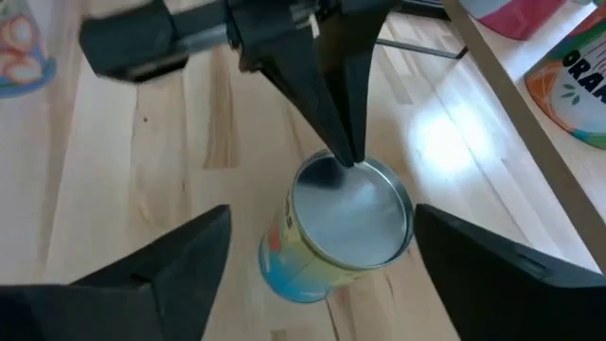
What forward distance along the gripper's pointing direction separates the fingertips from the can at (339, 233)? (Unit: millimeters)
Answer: Still 35 mm.
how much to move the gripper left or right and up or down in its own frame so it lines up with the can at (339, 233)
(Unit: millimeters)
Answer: Go 8 mm right and 26 mm down.
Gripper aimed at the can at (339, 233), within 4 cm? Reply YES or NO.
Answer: YES
